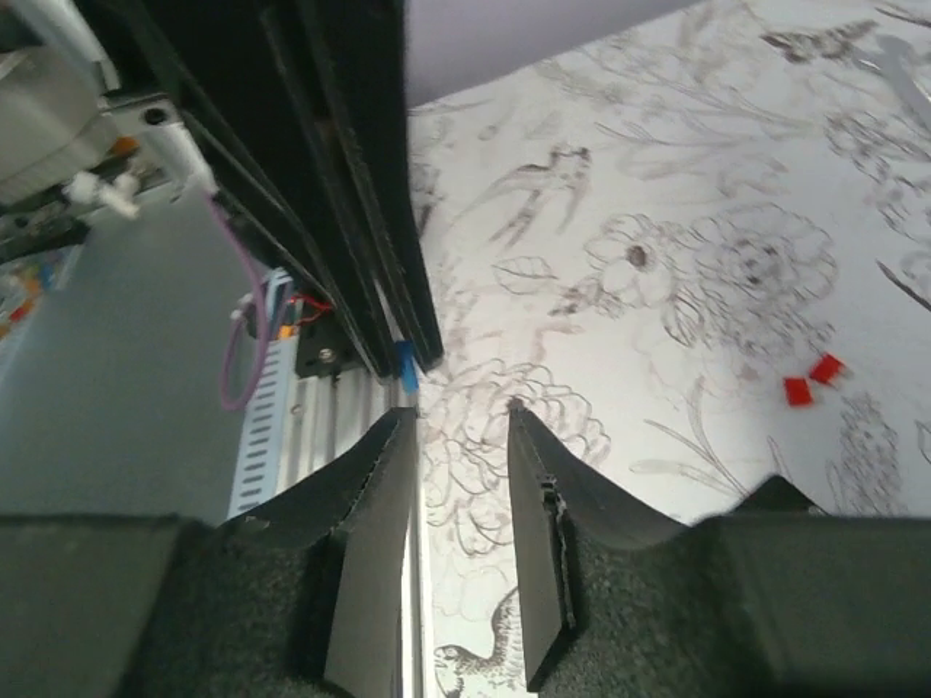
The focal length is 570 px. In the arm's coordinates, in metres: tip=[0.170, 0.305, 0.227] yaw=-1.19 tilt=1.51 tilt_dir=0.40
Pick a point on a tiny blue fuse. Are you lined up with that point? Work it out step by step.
Tiny blue fuse: pixel (406, 367)
Spot straight below the gripper: (579, 607)
Error right in the picture ≈ -0.004 m
Error up in the picture ≈ 0.005 m
Picture right, in the arm's axes = (cos(yaw), sin(yaw)) = (cos(-1.19), sin(-1.19)) = (0.372, -0.928)
Picture up, in the arm's axes = (-sin(yaw), cos(yaw)) = (0.928, 0.372)
Move = error right × picture right + error up × picture up = -0.004 × (0.372, -0.928) + 0.005 × (0.928, 0.372) = (0.003, 0.006) m
Goal = tip + move = (0.170, 0.305) + (0.003, 0.006) = (0.173, 0.311) m
Distance to move = √(0.003² + 0.006²) = 0.007 m
Lined up (within 0.02 m)? 0.007 < 0.02, so yes
